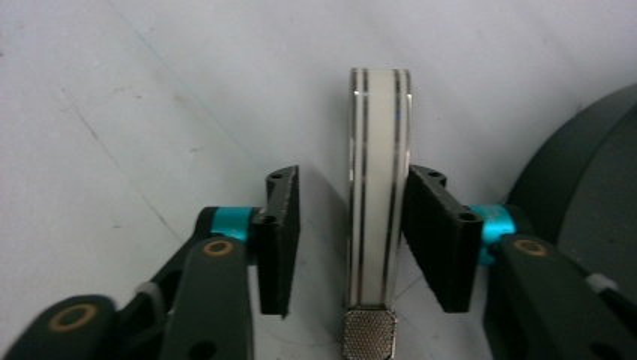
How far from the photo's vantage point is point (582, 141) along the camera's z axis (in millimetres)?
89

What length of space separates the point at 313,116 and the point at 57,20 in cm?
9.8

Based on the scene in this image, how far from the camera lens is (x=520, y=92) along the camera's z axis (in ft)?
0.36

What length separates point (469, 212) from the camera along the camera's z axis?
67 millimetres

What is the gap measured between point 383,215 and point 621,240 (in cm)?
8.2

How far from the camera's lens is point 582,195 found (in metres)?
0.11

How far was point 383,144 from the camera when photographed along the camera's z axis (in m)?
0.10

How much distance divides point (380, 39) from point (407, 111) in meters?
0.03

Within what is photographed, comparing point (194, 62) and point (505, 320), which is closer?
point (505, 320)

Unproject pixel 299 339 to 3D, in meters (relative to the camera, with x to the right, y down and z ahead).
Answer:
(-0.006, 0.052, 0.105)

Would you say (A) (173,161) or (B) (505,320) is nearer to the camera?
(B) (505,320)

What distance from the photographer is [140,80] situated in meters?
0.11

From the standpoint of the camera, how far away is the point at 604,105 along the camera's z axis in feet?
0.31

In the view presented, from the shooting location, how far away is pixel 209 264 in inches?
2.37

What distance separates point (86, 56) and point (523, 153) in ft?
0.51

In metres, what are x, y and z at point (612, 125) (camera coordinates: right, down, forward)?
(0.073, -0.014, 0.081)

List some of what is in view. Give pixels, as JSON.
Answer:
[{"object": "cream-white band", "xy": [379, 188]}]
